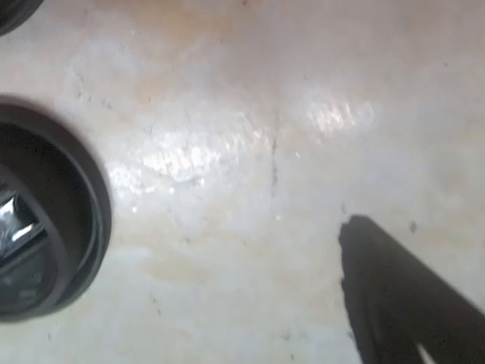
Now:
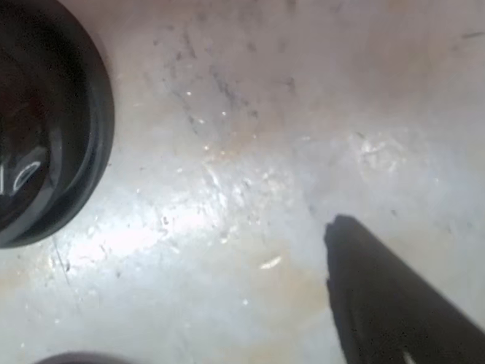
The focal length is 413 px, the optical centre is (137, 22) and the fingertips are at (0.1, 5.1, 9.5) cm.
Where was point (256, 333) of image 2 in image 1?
[143, 65]
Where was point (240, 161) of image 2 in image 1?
out of view
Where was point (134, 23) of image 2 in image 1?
out of view
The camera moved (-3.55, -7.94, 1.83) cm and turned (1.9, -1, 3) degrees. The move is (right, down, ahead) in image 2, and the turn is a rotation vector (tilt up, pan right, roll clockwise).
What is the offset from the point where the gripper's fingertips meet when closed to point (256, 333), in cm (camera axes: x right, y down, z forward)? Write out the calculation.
Match in image 1: (143, 65)
Lens distortion: small
Corrected for the turn = (143, 65) rotated by (-1.9, 1, -3) degrees = (153, 78)
Parallax in y = 78 - 333 = -255 px
Pixels from centre = 78 - 22 = 56 px
Depth = (focal length · move down - pixels from centre · move ahead) / parallax = (413 · (-7.94) - 56 · 1.83) / (-255) = (-3279.22 - 102.48) / (-255) = -3381.7 / (-255) = 13.3 cm
Right of the camera ≈ 3.8 cm
Down from the camera ≈ 9.4 cm
From the fingertips = (right, down, depth) - fingertips = (3.8, 9.4, 13.3) - (0.1, 5.1, 9.5) = (3.7, 4.3, 3.8) cm
Between the fingers? no
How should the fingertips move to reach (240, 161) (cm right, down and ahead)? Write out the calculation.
Match in image 1: out of view, so can't triangulate
Depth by eye ≈ 13.4 cm
Right of the camera ≈ 3.3 cm
Down from the camera ≈ 4.2 cm
From the fingertips = (right, down, depth) - fingertips = (3.3, 4.2, 13.4) - (0.1, 5.1, 9.5) = (3.2, -0.9, 3.9) cm
Between the fingers? no
